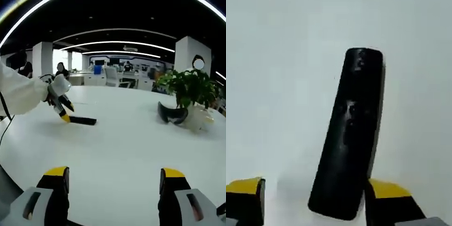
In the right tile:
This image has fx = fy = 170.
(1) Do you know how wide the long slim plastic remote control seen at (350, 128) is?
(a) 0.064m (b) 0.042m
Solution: (b) 0.042m
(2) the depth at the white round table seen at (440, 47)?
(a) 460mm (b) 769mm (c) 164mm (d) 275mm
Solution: (c) 164mm
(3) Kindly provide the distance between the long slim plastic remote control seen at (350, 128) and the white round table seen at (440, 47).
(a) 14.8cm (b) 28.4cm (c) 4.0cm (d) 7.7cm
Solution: (a) 14.8cm
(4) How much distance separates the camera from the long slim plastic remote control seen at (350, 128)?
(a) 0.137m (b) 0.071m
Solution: (a) 0.137m
